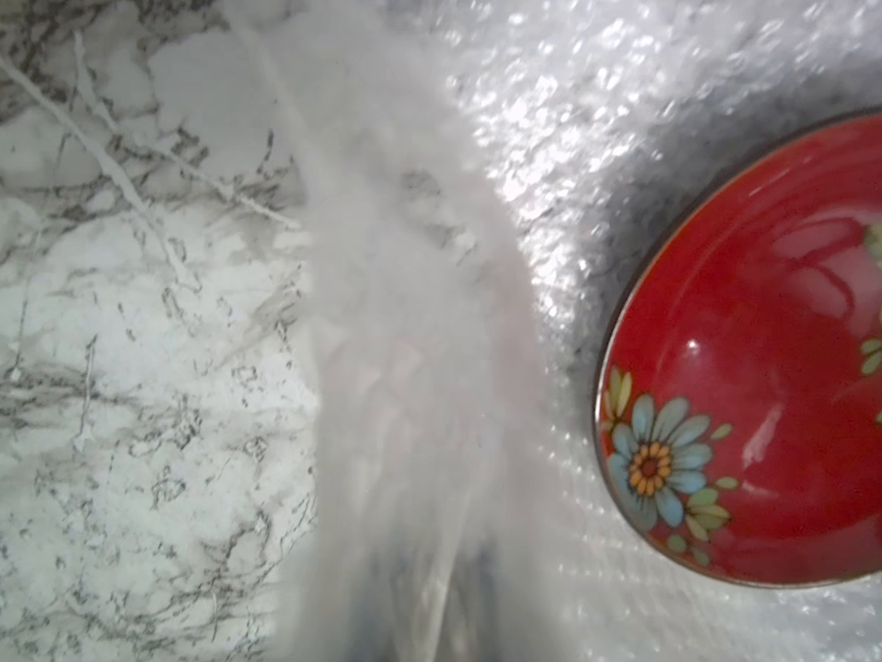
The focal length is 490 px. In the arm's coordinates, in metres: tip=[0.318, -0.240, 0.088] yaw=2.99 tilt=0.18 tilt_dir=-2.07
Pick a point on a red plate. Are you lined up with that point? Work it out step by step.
Red plate: pixel (855, 332)
Going straight down, the gripper lands at: (412, 353)
Offset right in the image ≈ 0.146 m
Offset up in the image ≈ 0.010 m
Image right, in the arm's axes = (cos(yaw), sin(yaw)) = (cos(2.99), sin(2.99)) = (-0.989, 0.151)
Image up, in the arm's axes = (-sin(yaw), cos(yaw)) = (-0.151, -0.989)
Move = offset right × image right + offset up × image up = 0.146 × (-0.989, 0.151) + 0.010 × (-0.151, -0.989) = (-0.146, 0.012) m
New position = tip + move = (0.318, -0.240) + (-0.146, 0.012) = (0.172, -0.228) m
Distance to move = √((-0.146)² + 0.012²) = 0.146 m
Lined up (within 0.02 m)? 0.146 ≥ 0.02, so no
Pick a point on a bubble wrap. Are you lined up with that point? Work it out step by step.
Bubble wrap: pixel (579, 8)
Going straight down, the gripper lands at: (412, 353)
Offset right in the image ≈ 0.048 m
Offset up in the image ≈ 0.101 m
Image right, in the arm's axes = (cos(yaw), sin(yaw)) = (cos(2.99), sin(2.99)) = (-0.989, 0.151)
Image up, in the arm's axes = (-sin(yaw), cos(yaw)) = (-0.151, -0.989)
Move = offset right × image right + offset up × image up = 0.048 × (-0.989, 0.151) + 0.101 × (-0.151, -0.989) = (-0.063, -0.093) m
New position = tip + move = (0.318, -0.240) + (-0.063, -0.093) = (0.255, -0.333) m
Distance to move = √((-0.063)² + (-0.093)²) = 0.112 m
Lined up (within 0.02 m)? 0.112 ≥ 0.02, so no
